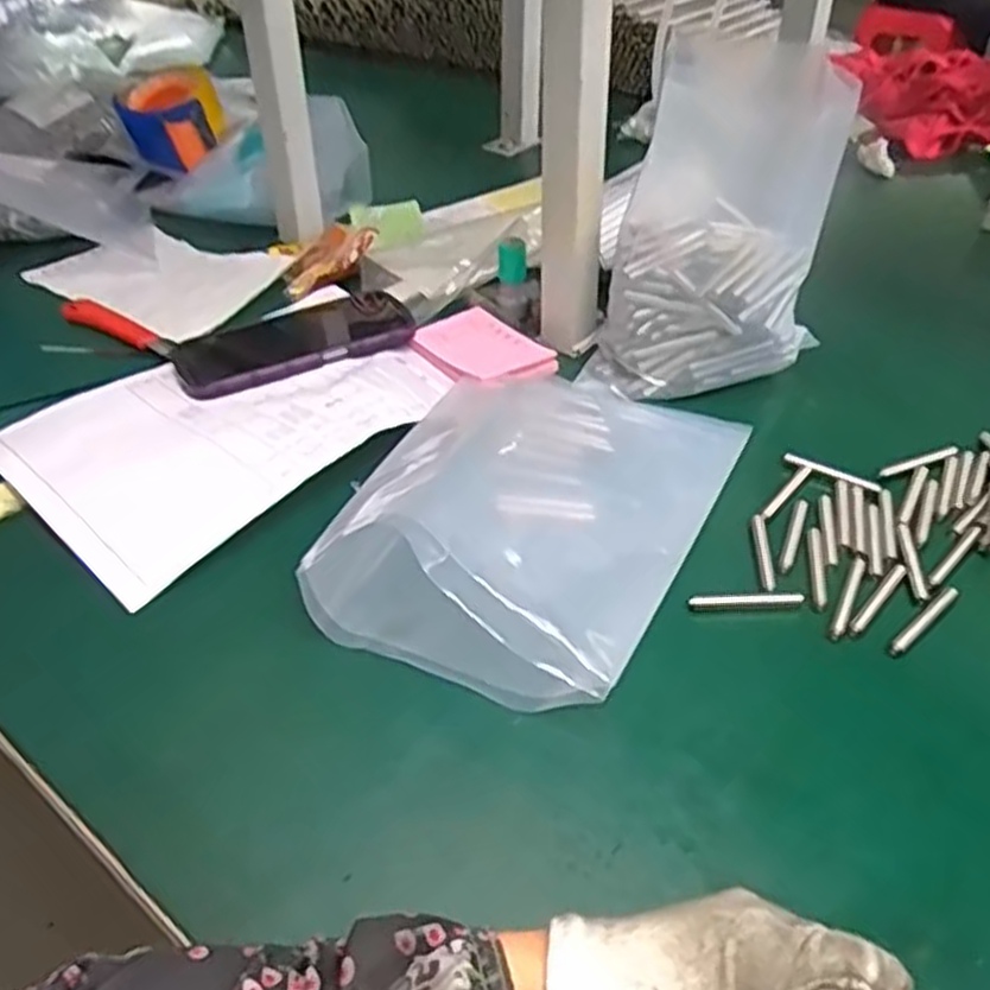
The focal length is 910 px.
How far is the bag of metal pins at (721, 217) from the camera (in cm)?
58.3
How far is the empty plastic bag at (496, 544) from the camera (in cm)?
50.9
